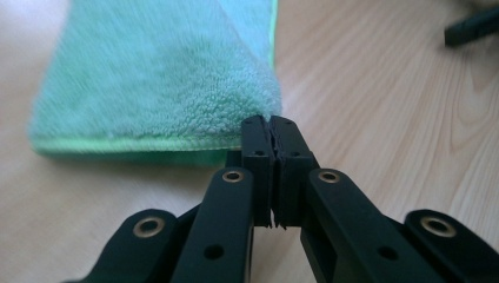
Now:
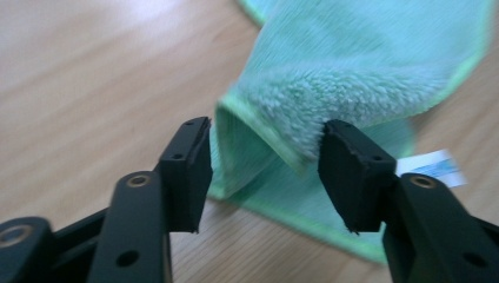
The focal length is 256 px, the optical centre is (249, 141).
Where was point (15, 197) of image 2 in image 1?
out of view
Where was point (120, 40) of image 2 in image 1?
out of view
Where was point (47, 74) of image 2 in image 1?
out of view
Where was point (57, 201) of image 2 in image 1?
out of view
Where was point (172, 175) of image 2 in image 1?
on the gripper
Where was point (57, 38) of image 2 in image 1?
out of view
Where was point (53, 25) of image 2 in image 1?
out of view
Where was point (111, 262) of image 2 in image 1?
on the gripper
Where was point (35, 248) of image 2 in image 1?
on the gripper
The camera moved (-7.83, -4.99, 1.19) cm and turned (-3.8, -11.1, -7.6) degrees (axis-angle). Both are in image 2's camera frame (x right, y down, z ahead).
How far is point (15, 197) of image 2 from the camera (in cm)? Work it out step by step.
Match in image 1: out of view, so can't triangulate
Estimated depth ~ 14.2 cm
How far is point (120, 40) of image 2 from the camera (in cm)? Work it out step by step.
Match in image 1: out of view, so can't triangulate
Estimated depth ~ 18.7 cm
